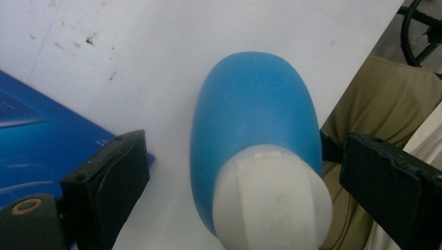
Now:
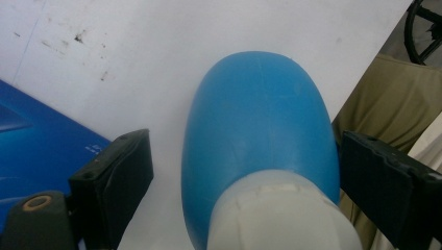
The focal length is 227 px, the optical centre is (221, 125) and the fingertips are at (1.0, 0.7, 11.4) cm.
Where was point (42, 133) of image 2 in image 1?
[56, 128]
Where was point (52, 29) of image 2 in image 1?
[65, 32]
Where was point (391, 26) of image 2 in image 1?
[381, 29]
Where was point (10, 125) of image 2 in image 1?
[27, 120]
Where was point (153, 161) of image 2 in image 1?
[158, 156]
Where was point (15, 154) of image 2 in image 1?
[34, 145]
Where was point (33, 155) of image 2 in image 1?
[50, 147]
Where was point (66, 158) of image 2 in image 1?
[79, 151]
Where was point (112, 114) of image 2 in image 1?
[119, 111]
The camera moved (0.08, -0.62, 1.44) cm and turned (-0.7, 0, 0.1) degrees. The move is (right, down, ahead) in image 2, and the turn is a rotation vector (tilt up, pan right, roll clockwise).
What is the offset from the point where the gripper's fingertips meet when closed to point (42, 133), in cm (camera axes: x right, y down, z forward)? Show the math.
Same point in image 1: (56, 128)
Lens distortion: small
With the camera's turn undone = (56, 128) rotated by (0.7, 0, -0.1) degrees = (56, 126)
Parallax in x = 56 - 42 = 14 px
Pixels from centre = 56 - 221 = -165 px
Depth = (focal length * move right - pixels from centre * move ahead) / parallax = (227 * 0.08 - (-165) * 1.44) / 14 = (18.16 - (-237.6)) / 14 = 255.76 / 14 = 18.3 cm
Right of the camera ≈ -14.6 cm
Down from the camera ≈ 0.7 cm
From the fingertips = (right, down, depth) - fingertips = (-14.6, 0.7, 18.3) - (1.0, 0.7, 11.4) = (-15.6, 0.0, 6.9) cm
If I closed now, would that point be between the fingertips? no
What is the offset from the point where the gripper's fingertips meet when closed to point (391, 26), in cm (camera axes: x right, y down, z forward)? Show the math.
Same point in image 1: (381, 29)
Lens distortion: small
With the camera's turn undone = (381, 29) rotated by (0.7, 0, -0.1) degrees = (382, 25)
Parallax in x = 382 - 391 = -9 px, too small to triangulate
Estimated depth ≈ 21.7 cm
Right of the camera ≈ 16.5 cm
Down from the camera ≈ -9.6 cm
From the fingertips = (right, down, depth) - fingertips = (16.5, -9.6, 21.7) - (1.0, 0.7, 11.4) = (15.5, -10.3, 10.3) cm
If I closed now, would that point be between the fingertips? no
